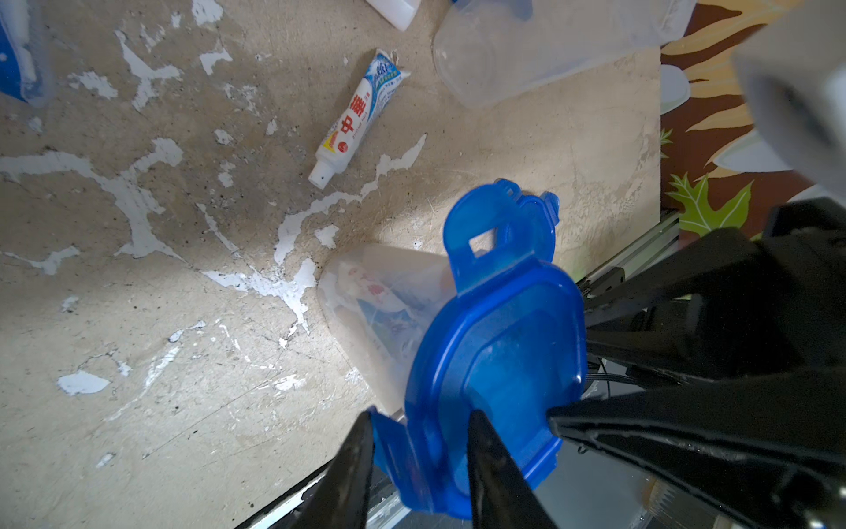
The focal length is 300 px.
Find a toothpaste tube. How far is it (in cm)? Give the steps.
Pixel: (358, 119)
Edges: (312, 182), (395, 59)
Apparent size = sqrt((395 - 312)^2 + (182 - 59)^2) = 148 px
Physical size ≈ 9.6 cm
Distance from the camera = focal length * physical size / apparent size = 300 * 9.6 / 148 = 19.5 cm
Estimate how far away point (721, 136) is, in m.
0.439
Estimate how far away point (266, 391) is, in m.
0.198
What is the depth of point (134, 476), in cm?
16.7
